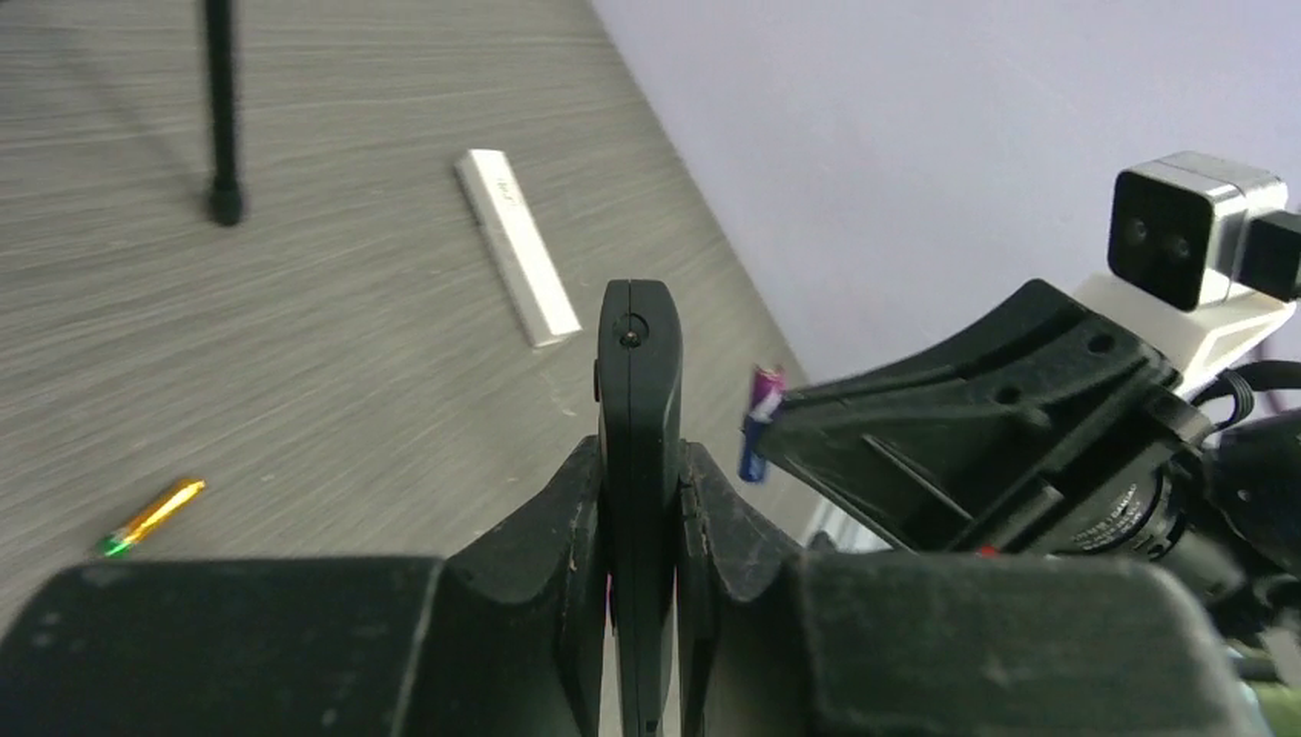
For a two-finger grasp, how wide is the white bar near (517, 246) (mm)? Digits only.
38

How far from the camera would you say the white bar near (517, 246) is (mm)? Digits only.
486

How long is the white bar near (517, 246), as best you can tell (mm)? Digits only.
155

